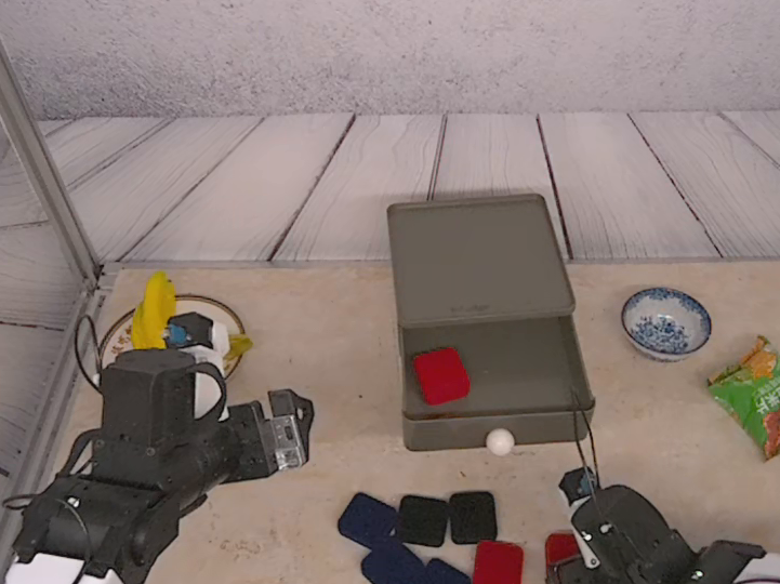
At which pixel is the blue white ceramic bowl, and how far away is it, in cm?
(668, 326), 113.8 cm
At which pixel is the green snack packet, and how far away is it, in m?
(763, 392), 1.012 m
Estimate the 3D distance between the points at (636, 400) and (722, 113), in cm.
40.0
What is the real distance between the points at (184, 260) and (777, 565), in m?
0.960
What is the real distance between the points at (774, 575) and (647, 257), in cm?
73.3
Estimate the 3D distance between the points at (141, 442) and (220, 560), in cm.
42.8
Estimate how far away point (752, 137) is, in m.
1.113
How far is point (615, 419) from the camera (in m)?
1.066
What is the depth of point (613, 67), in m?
1.033
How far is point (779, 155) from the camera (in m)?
1.132
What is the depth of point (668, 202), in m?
1.191
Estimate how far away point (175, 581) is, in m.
0.920
